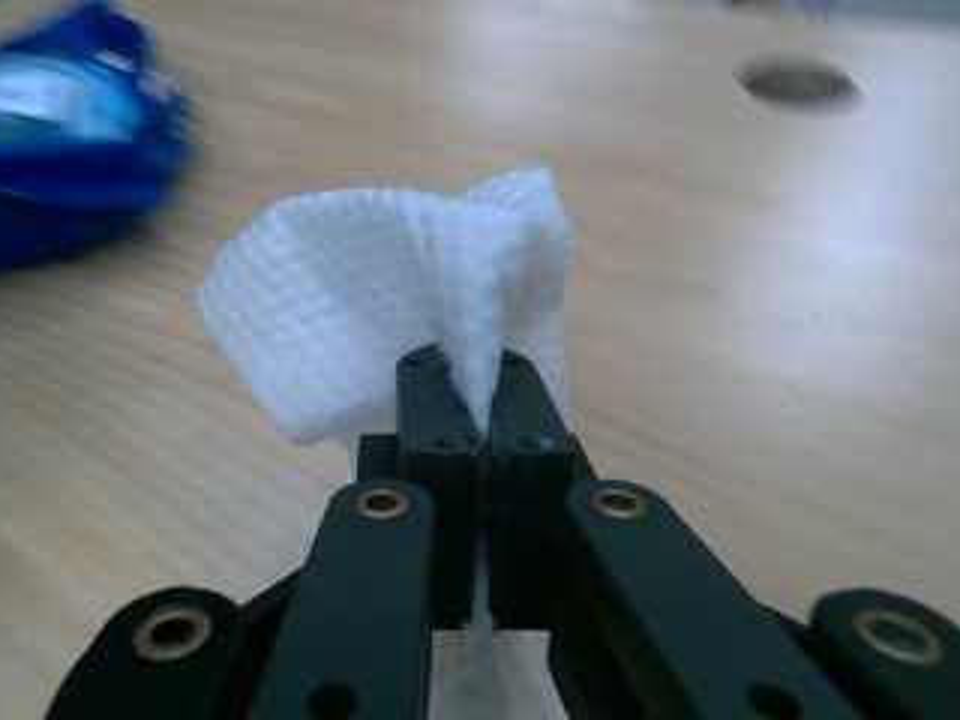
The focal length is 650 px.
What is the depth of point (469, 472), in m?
0.077
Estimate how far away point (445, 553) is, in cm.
7.9
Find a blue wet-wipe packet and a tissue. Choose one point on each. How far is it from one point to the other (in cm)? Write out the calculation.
Blue wet-wipe packet: at (40, 121), depth ≈ 27.1 cm
Tissue: at (367, 274), depth ≈ 11.5 cm
Difference in the image plane ≈ 16.9 cm
Depth difference = 27.1 - 11.5 = 15.6 cm
Distance = sqrt(difference in the image plane^2 + depth difference^2) = sqrt(16.9^2 + 15.6^2) = 23.0 cm
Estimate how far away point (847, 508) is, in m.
0.163
